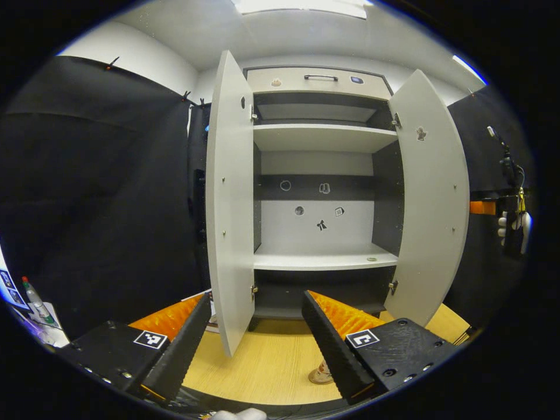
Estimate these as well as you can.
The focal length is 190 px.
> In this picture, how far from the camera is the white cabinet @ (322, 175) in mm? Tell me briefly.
719 millimeters, roughly.
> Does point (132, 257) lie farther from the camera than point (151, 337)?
Yes.
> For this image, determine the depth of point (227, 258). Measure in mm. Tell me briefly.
288 millimeters, roughly.
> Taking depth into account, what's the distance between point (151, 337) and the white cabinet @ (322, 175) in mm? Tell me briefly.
738 millimeters or so.
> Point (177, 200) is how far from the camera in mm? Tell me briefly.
983 millimeters.
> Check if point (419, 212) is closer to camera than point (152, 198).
Yes.
